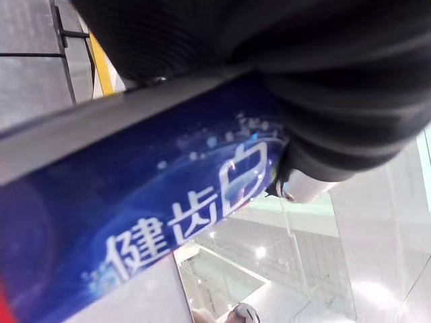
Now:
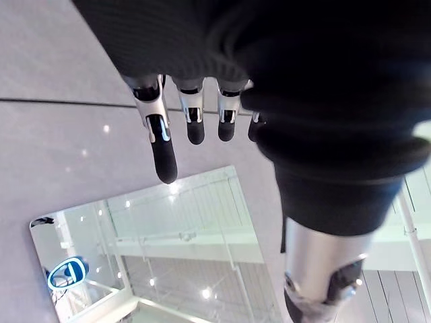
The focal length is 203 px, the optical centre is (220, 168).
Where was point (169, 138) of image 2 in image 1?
moved
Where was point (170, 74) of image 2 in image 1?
on the gripper
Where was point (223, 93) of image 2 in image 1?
moved
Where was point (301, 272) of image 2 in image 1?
moved
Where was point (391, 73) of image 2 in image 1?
on the gripper
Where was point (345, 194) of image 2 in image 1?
on the gripper
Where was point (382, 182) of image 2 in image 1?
on the gripper
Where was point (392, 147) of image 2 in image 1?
on the gripper
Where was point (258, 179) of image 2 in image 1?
hidden
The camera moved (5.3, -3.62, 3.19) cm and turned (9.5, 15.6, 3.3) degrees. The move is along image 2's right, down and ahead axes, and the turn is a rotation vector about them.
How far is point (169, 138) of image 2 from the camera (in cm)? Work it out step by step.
Match in image 1: it moved, so can't triangulate
Estimated depth ~ 13.2 cm
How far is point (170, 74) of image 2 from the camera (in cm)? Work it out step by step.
Match in image 1: it moves with the camera, so can't triangulate
Estimated depth ~ 9.9 cm
